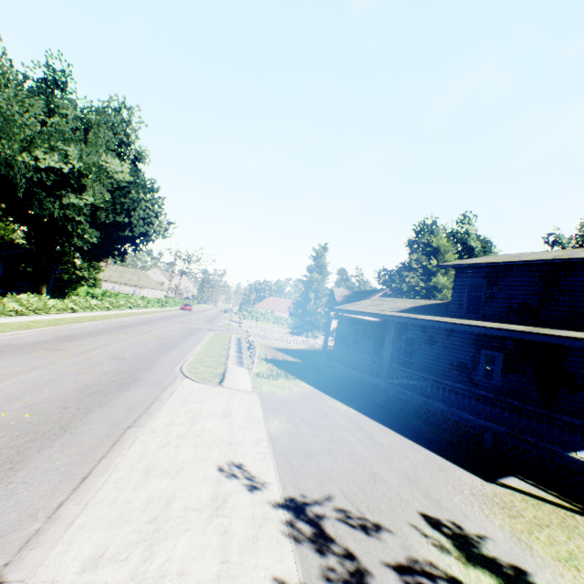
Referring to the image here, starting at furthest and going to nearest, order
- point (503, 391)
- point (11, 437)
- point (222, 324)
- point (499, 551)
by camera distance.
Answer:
point (222, 324) > point (503, 391) > point (11, 437) > point (499, 551)

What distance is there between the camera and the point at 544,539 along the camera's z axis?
233 inches

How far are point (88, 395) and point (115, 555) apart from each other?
640 cm

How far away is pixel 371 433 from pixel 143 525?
25.2 ft

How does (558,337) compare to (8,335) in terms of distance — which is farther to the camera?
(8,335)

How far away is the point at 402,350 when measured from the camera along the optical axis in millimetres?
19766

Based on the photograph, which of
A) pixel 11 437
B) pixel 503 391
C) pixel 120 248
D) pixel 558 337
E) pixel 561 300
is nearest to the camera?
pixel 11 437

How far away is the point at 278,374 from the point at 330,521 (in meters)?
11.4

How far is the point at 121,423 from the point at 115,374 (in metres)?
4.64

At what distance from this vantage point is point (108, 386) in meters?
10.0

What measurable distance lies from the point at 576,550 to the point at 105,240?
38584mm

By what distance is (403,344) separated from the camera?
19.9 metres

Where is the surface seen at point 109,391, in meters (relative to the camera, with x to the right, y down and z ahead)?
(-5.95, 3.26, 9.54)

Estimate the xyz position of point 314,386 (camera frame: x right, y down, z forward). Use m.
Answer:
(1.19, 5.01, 15.50)

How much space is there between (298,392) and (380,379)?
4.23 meters

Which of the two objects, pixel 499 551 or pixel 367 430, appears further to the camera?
pixel 367 430

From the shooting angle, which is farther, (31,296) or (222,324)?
(222,324)

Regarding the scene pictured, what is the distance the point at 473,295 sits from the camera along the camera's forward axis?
1672 cm

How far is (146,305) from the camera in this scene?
4925 centimetres

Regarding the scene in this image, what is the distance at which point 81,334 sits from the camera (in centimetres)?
1811

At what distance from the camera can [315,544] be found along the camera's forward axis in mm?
4723

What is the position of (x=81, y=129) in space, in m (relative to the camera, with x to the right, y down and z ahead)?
(-20.53, -15.90, 28.50)

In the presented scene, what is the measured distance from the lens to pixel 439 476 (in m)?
7.83
